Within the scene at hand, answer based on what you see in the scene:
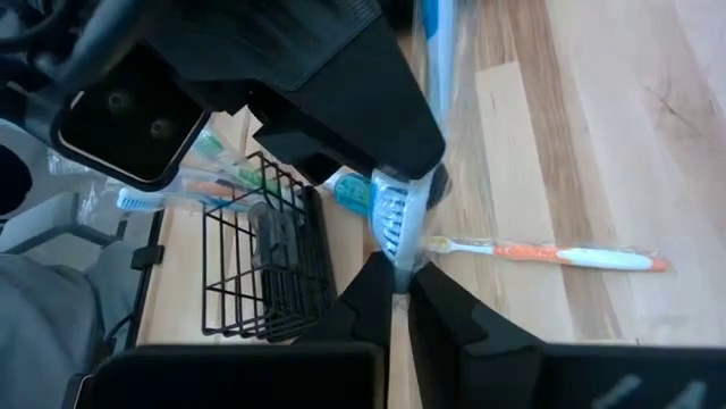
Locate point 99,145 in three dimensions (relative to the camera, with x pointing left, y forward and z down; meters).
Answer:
(0.090, 0.123, -0.021)

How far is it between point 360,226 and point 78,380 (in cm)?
36.1

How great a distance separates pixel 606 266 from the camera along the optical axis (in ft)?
0.884

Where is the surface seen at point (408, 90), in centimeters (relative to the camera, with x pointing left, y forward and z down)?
(-1.0, 8.1, -2.6)

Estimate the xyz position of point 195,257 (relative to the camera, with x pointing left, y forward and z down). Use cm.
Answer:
(21.7, 47.0, 6.5)

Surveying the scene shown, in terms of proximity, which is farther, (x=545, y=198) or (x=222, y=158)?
(x=545, y=198)

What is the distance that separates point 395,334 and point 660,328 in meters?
0.195

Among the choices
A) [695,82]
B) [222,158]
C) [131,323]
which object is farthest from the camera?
[131,323]

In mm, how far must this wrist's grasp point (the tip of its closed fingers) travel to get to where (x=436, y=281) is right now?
26

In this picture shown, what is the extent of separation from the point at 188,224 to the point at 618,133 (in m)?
0.500

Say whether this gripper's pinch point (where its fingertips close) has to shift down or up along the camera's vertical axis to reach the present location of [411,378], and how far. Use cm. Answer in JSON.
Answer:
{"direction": "down", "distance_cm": 12.7}

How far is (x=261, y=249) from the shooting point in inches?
12.11

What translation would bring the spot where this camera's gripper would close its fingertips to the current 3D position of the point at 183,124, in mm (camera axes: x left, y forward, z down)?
(82, 36, -51)

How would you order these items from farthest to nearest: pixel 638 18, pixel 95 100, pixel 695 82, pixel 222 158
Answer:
pixel 638 18 → pixel 695 82 → pixel 222 158 → pixel 95 100

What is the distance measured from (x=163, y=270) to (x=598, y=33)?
568 mm

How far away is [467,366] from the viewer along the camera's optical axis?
5.4 centimetres

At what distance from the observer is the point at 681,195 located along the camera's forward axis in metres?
0.271

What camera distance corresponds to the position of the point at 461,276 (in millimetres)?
320

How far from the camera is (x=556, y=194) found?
30.9 centimetres

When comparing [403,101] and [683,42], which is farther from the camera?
[683,42]

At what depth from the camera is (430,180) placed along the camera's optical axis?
0.091 m

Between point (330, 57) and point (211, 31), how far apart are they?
0.028m

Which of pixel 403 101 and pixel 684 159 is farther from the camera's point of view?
pixel 684 159

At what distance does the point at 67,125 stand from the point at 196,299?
373 mm

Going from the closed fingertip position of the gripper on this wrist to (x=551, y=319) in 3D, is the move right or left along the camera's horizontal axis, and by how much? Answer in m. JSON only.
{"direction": "right", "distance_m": 0.133}

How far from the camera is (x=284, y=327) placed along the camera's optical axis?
0.334 m

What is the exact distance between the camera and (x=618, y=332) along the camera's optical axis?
0.259 meters
